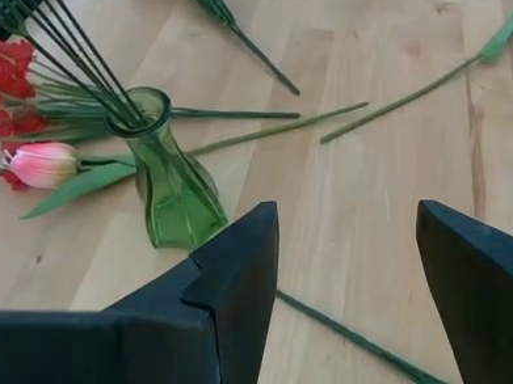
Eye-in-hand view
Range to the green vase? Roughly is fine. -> 286 mm.
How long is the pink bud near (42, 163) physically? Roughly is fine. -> 51 mm.
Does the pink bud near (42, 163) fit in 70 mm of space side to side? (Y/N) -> Y.
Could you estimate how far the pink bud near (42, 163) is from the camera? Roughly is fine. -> 322 mm.
